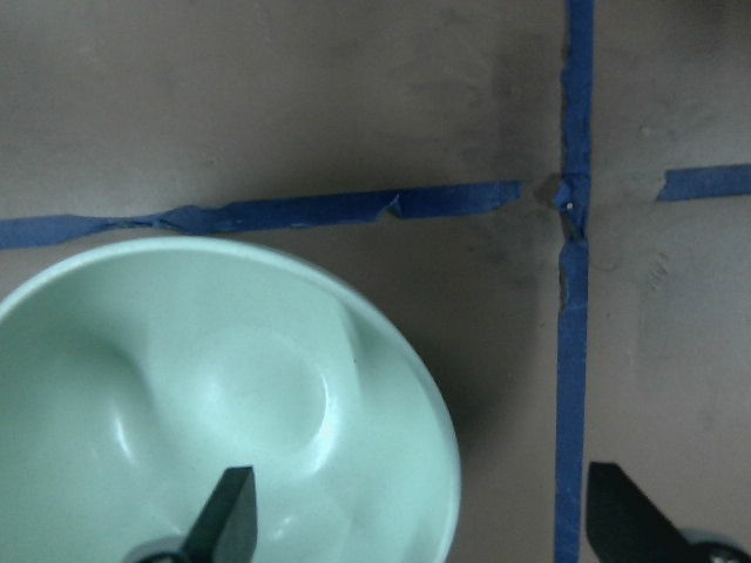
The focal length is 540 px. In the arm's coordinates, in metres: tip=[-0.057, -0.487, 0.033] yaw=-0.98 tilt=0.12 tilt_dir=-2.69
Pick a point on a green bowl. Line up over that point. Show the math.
Green bowl: at (166, 363)
Spot straight below the gripper: (419, 481)
Gap right in the image ≈ -0.083 m
Gap up in the image ≈ 0.027 m
Image right, in the arm's axes = (cos(yaw), sin(yaw)) = (cos(-0.98), sin(-0.98)) = (0.557, -0.830)
Image up, in the arm's axes = (-sin(yaw), cos(yaw)) = (0.830, 0.557)
Move = gap right × image right + gap up × image up = -0.083 × (0.557, -0.830) + 0.027 × (0.830, 0.557) = (-0.024, 0.084) m
Target = tip + move = (-0.057, -0.487) + (-0.024, 0.084) = (-0.081, -0.403) m
Distance to move = √((-0.024)² + 0.084²) = 0.087 m
Lined up before the move (within 0.02 m)? 0.087 ≥ 0.02, so no
